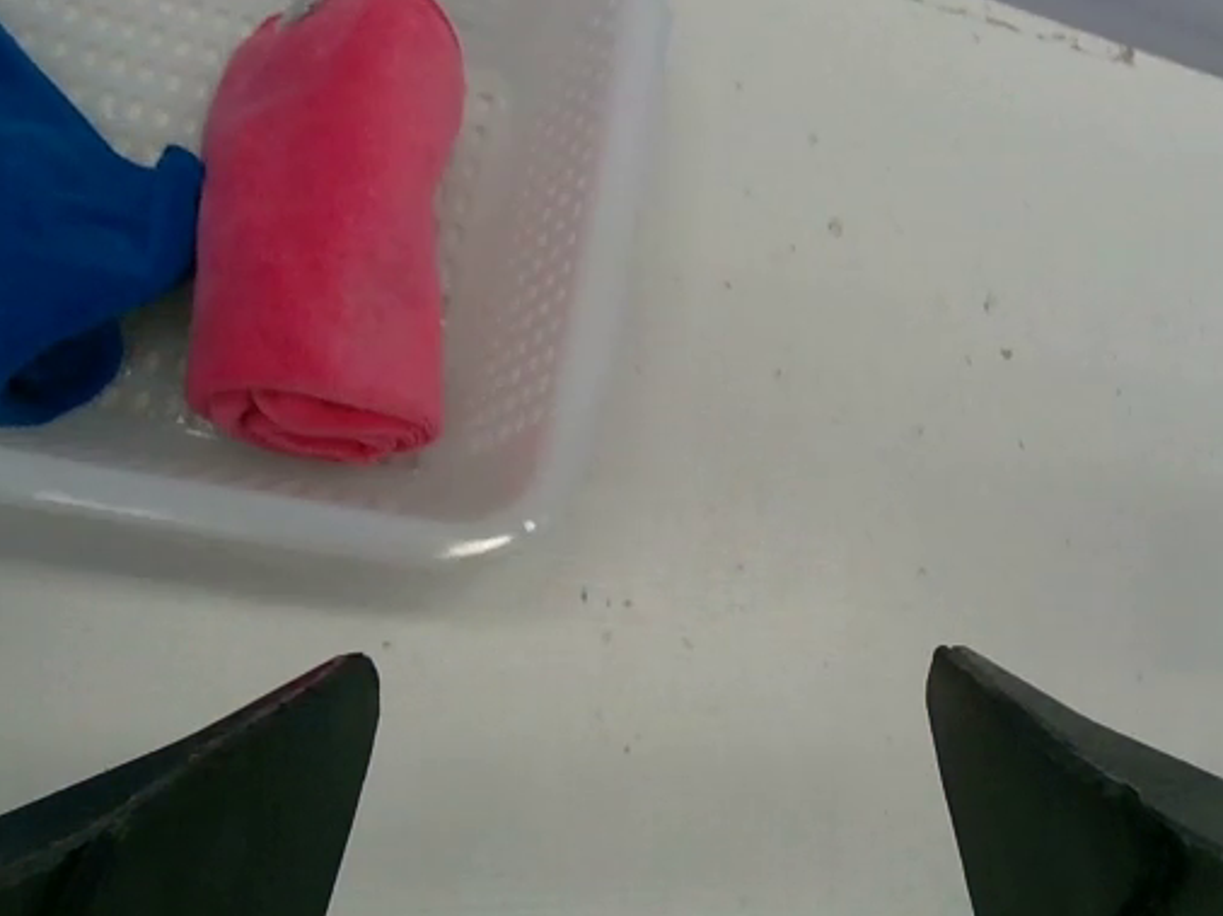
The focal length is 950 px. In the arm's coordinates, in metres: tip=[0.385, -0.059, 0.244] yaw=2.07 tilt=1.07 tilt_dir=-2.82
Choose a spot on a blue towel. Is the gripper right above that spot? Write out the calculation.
Blue towel: at (49, 235)
Going straight down, the gripper lands at: (488, 686)
Error right in the image ~ -0.141 m
Error up in the image ~ 0.128 m
Image right, in the arm's axes = (cos(yaw), sin(yaw)) = (cos(2.07), sin(2.07)) = (-0.479, 0.878)
Image up, in the arm's axes = (-sin(yaw), cos(yaw)) = (-0.878, -0.479)
Move = error right * image right + error up * image up = -0.141 * (-0.479, 0.878) + 0.128 * (-0.878, -0.479) = (-0.045, -0.185) m
Goal = tip + move = (0.385, -0.059) + (-0.045, -0.185) = (0.340, -0.244) m
Distance to move = sqrt((-0.045)**2 + (-0.185)**2) = 0.190 m
Lined up (within 0.02 m)? 0.190 >= 0.02, so no
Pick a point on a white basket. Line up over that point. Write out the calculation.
White basket: at (129, 10)
Going straight down, the gripper lands at: (488, 686)
Error right in the image ~ -0.148 m
Error up in the image ~ 0.253 m
Image right, in the arm's axes = (cos(yaw), sin(yaw)) = (cos(2.07), sin(2.07)) = (-0.479, 0.878)
Image up, in the arm's axes = (-sin(yaw), cos(yaw)) = (-0.878, -0.479)
Move = error right * image right + error up * image up = -0.148 * (-0.479, 0.878) + 0.253 * (-0.878, -0.479) = (-0.151, -0.251) m
Goal = tip + move = (0.385, -0.059) + (-0.151, -0.251) = (0.234, -0.310) m
Distance to move = sqrt((-0.151)**2 + (-0.251)**2) = 0.293 m
Lined up before moving (within 0.02 m)? 0.293 >= 0.02, so no
